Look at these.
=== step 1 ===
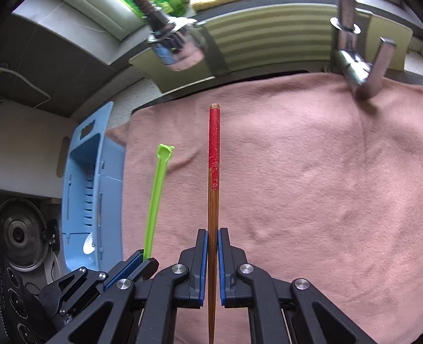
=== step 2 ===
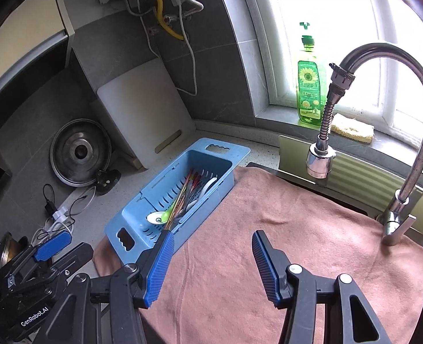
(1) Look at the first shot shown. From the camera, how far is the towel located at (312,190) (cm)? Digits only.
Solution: 16.9
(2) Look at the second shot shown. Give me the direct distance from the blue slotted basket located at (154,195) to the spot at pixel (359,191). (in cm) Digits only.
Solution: 51.7
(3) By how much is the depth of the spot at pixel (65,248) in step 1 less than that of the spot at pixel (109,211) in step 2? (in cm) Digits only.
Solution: 26.3
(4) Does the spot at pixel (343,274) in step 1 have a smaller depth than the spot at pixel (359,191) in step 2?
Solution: yes
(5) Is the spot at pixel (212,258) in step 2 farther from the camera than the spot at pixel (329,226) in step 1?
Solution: yes
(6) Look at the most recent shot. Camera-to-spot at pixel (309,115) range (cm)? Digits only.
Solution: 41.2
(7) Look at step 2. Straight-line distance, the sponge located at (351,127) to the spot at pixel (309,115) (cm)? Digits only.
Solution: 12.4
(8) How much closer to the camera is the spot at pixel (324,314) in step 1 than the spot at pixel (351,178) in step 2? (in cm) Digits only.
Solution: 26.5
